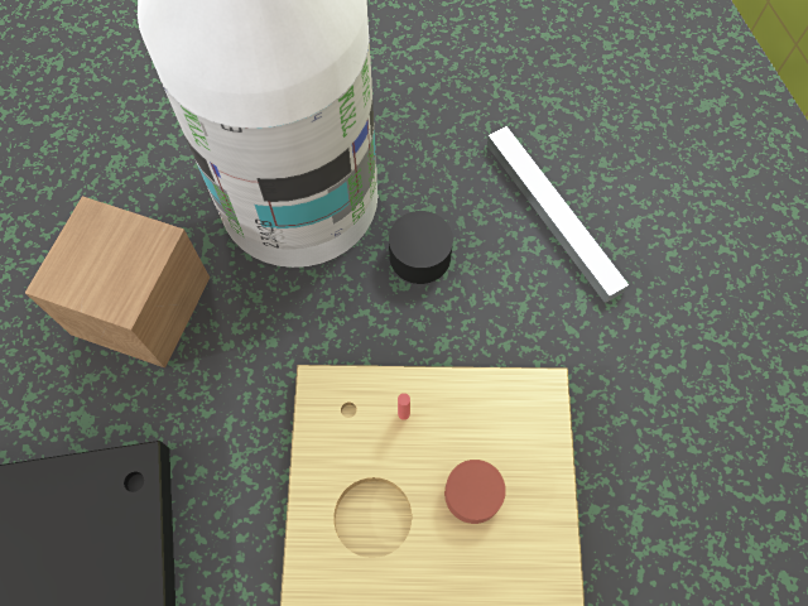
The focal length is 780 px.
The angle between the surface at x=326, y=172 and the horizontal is 90 deg.
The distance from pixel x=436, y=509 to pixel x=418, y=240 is 0.095 m.
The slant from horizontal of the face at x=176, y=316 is 90 deg.
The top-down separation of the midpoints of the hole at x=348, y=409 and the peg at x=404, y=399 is 0.019 m.
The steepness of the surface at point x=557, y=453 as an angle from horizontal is 0 deg.
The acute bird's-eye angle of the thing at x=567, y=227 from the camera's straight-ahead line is 31 deg.
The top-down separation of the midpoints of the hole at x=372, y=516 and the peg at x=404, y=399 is 0.035 m.
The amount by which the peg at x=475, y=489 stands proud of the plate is 0.009 m.
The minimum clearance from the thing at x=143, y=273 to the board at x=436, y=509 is 0.046 m.
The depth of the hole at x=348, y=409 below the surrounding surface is 0.004 m.
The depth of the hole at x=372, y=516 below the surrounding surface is 0.007 m.
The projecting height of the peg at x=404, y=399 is 0.018 m.
